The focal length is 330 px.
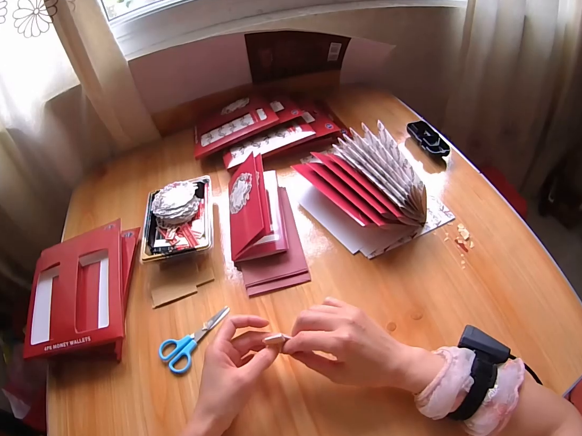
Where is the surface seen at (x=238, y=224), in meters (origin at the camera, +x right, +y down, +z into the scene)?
(-0.087, 0.011, 0.535)

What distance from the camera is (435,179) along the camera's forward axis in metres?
0.585

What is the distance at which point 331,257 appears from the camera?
479mm

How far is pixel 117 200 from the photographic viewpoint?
2.069ft

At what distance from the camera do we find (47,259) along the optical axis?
0.465 meters

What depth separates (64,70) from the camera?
1.815 feet

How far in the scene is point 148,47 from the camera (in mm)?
642

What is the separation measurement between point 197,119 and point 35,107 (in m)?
0.404

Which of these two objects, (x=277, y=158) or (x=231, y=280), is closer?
(x=231, y=280)

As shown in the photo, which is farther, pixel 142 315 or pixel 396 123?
pixel 396 123

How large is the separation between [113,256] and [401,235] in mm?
454

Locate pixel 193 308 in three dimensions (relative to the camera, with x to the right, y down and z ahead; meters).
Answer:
(-0.140, 0.131, 0.444)

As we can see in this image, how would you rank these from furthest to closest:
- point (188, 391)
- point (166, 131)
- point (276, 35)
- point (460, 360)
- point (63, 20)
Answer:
point (166, 131) > point (276, 35) > point (63, 20) > point (188, 391) > point (460, 360)

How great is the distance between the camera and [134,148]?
0.757m

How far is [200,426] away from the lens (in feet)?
0.911

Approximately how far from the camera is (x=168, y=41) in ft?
2.143

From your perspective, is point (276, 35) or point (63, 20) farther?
point (276, 35)

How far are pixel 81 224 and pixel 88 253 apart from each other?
0.582 ft

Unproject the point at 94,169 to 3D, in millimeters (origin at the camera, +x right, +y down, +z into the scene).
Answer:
(-488, -128, 705)

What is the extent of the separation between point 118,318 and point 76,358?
101 millimetres

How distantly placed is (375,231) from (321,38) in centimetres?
46.9

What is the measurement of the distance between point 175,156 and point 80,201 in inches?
9.87

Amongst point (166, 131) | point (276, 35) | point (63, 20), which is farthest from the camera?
point (166, 131)
